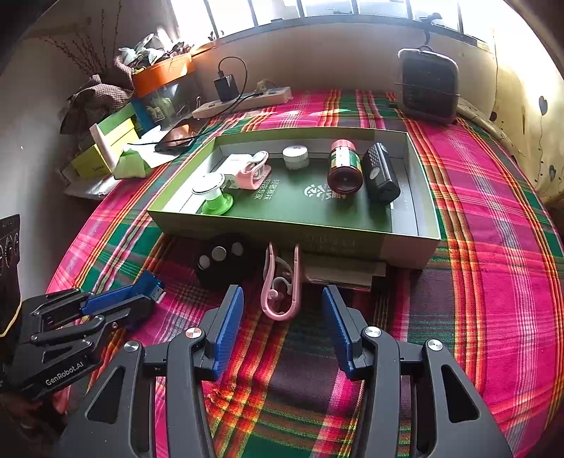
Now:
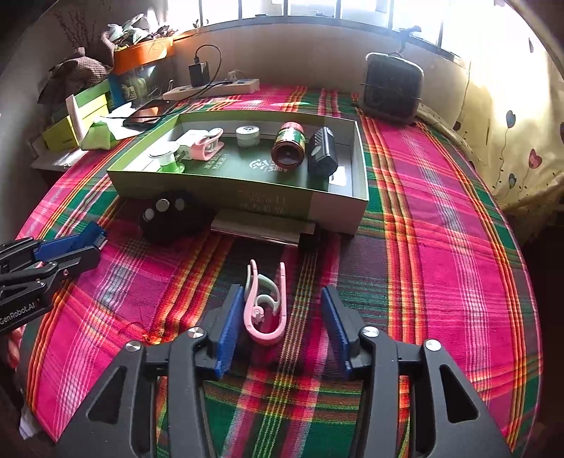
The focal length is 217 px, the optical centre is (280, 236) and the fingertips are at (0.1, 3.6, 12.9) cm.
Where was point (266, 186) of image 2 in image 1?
[333, 229]
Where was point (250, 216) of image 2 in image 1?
[314, 258]
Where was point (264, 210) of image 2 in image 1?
[331, 251]
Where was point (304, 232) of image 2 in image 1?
[376, 275]
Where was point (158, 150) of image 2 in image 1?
[201, 184]
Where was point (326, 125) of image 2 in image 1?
[378, 139]
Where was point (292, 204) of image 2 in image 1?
[361, 247]
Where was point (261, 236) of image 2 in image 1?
[331, 283]
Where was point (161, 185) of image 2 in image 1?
[213, 228]
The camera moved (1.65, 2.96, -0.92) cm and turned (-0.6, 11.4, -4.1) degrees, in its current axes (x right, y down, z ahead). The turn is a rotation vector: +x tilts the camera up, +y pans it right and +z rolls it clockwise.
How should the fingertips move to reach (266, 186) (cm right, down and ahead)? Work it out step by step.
Same point in image 1: (333, 229)
Lens distortion: small
Without the rotation = (333, 229) rotated by (0.6, -11.4, 4.1) degrees = (289, 229)
Disparity in y = 229 - 186 = 43 px
Pixels from centre = 229 - 236 = -7 px
Depth = (focal length * move down - pixels from centre * move ahead) / disparity = (217 * 2.96 - (-7) * (-0.92)) / 43 = (642.32 - 6.44) / 43 = 635.88 / 43 = 14.8 cm
Right of the camera = (x - centre x) * depth / focal length = (266 - 280) * 14.8 / 217 = -1.0 cm
Down from the camera = (y - centre y) * depth / focal length = (186 - 236) * 14.8 / 217 = -3.4 cm
Offset = (right, down, depth) - fingertips = (-1.0, -3.4, 14.8) - (0.1, 3.6, 12.9) = (-1.1, -7.0, 1.9) cm
Between the fingers? no
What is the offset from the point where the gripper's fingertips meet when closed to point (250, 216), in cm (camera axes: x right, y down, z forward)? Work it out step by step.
Same point in image 1: (314, 258)
Lens distortion: small
Without the rotation = (314, 258) rotated by (0.6, -11.4, 4.1) degrees = (269, 256)
Disparity in y = 256 - 216 = 40 px
Pixels from centre = 256 - 236 = 20 px
Depth = (focal length * move down - pixels from centre * move ahead) / disparity = (217 * 2.96 - 20 * (-0.92)) / 40 = (642.32 - (-18.4)) / 40 = 660.72 / 40 = 16.5 cm
Right of the camera = (x - centre x) * depth / focal length = (250 - 280) * 16.5 / 217 = -2.3 cm
Down from the camera = (y - centre y) * depth / focal length = (216 - 236) * 16.5 / 217 = -1.5 cm
Offset = (right, down, depth) - fingertips = (-2.3, -1.5, 16.5) - (0.1, 3.6, 12.9) = (-2.4, -5.1, 3.6) cm
Between the fingers? no
